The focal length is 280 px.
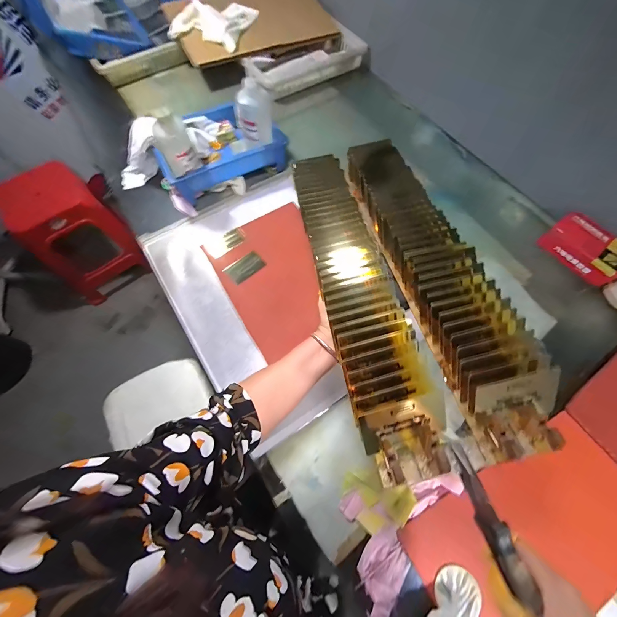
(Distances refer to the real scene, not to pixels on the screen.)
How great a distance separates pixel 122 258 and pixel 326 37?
1304 mm

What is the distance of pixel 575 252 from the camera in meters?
0.636

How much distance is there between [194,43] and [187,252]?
0.751 m

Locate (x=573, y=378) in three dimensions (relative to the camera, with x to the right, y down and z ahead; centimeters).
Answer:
(52.1, 13.7, 54.5)

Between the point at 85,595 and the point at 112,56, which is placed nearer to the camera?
the point at 85,595

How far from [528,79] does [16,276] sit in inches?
100.02

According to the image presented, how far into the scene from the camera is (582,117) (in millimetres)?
1047

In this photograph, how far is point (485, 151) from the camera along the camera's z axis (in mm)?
1294

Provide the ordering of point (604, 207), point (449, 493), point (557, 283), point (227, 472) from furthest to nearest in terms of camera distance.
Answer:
1. point (604, 207)
2. point (557, 283)
3. point (449, 493)
4. point (227, 472)

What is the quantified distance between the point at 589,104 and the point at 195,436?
1.626 meters

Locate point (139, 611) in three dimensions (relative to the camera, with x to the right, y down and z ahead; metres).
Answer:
(-0.083, 0.149, 0.136)

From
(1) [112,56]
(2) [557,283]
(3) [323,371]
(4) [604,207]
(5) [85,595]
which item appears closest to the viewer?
(5) [85,595]

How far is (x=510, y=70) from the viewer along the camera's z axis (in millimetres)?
1128

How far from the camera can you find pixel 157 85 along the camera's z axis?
3.170 ft

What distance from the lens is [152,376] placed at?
0.776 metres

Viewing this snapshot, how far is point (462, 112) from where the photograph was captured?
4.182ft

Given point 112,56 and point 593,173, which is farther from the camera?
point 593,173

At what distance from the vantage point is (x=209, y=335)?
57.8cm

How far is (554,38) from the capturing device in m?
1.014

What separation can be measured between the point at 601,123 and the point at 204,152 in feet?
4.581

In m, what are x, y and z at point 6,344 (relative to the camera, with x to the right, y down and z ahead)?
(-1.360, 0.160, 1.248)

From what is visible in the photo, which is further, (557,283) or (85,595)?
(557,283)

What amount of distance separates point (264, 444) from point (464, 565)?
0.342 m
